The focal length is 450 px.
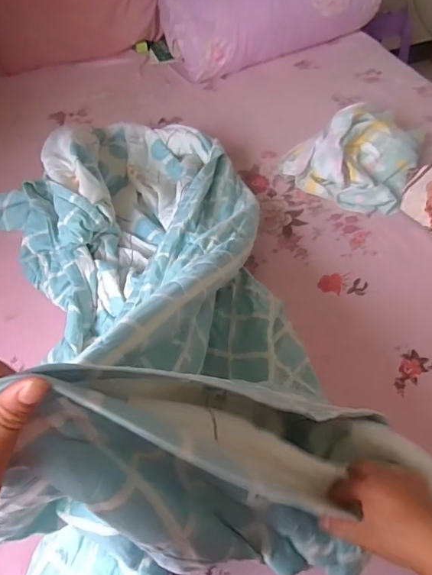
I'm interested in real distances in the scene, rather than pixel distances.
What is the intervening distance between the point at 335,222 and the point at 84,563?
2.744ft

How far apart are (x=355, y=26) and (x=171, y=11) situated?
612mm

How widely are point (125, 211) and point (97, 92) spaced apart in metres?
0.66

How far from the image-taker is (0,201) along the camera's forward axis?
1081 mm

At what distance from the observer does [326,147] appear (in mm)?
1090

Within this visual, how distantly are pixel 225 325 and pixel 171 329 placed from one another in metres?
0.33

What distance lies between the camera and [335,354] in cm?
84.7

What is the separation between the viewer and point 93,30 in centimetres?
163.7

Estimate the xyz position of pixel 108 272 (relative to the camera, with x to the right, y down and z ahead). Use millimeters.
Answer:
(-215, -28, 898)

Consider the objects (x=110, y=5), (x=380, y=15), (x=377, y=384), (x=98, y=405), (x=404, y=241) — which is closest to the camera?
(x=98, y=405)

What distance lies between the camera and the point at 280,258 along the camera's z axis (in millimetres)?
1006

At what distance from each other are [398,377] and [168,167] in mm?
770

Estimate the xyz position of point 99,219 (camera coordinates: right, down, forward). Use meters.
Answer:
(-0.253, -0.146, 0.979)

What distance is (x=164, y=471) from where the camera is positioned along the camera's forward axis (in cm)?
39.1

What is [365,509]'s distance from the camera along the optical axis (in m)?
0.41

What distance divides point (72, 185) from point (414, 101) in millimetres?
1013

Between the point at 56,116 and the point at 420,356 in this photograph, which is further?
the point at 56,116

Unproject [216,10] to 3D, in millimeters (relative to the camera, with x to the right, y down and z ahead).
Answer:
(0, -838, 1387)

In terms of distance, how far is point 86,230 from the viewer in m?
0.96

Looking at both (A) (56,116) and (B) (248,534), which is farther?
(A) (56,116)

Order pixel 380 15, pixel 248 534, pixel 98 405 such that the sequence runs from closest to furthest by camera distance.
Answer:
pixel 98 405 → pixel 248 534 → pixel 380 15

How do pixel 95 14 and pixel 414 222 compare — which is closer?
pixel 414 222

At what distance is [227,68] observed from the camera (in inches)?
57.72
